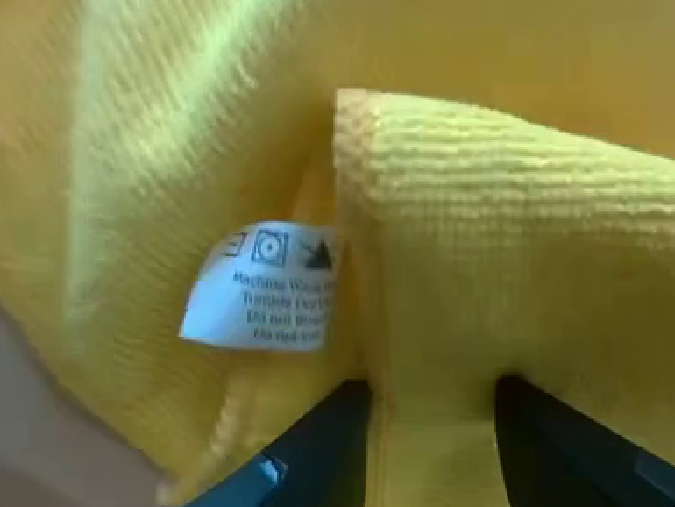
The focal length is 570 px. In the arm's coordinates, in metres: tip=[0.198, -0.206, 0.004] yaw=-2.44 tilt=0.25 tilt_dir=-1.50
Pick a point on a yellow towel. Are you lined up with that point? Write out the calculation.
Yellow towel: pixel (661, 244)
Where the gripper would land: (448, 410)
Gap right in the image ≈ 0.023 m
Gap up in the image ≈ 0.033 m
Image right, in the arm's axes = (cos(yaw), sin(yaw)) = (cos(-2.44), sin(-2.44)) = (-0.764, -0.645)
Image up, in the arm's axes = (-sin(yaw), cos(yaw)) = (0.645, -0.764)
Move = gap right × image right + gap up × image up = 0.023 × (-0.764, -0.645) + 0.033 × (0.645, -0.764) = (0.004, -0.040) m
New position = tip + move = (0.198, -0.206) + (0.004, -0.040) = (0.202, -0.246) m
Distance to move = √(0.004² + (-0.040)²) = 0.040 m
Lined up (within 0.02 m)? 0.040 ≥ 0.02, so no
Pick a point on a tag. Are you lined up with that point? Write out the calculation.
Tag: pixel (260, 300)
Where the gripper would land: (448, 410)
Gap right in the image ≈ -0.034 m
Gap up in the image ≈ 0.023 m
Image right, in the arm's axes = (cos(yaw), sin(yaw)) = (cos(-2.44), sin(-2.44)) = (-0.764, -0.645)
Image up, in the arm's axes = (-sin(yaw), cos(yaw)) = (0.645, -0.764)
Move = gap right × image right + gap up × image up = -0.034 × (-0.764, -0.645) + 0.023 × (0.645, -0.764) = (0.041, 0.004) m
New position = tip + move = (0.198, -0.206) + (0.041, 0.004) = (0.239, -0.202) m
Distance to move = √(0.041² + 0.004²) = 0.041 m
Lined up (within 0.02 m)? 0.041 ≥ 0.02, so no
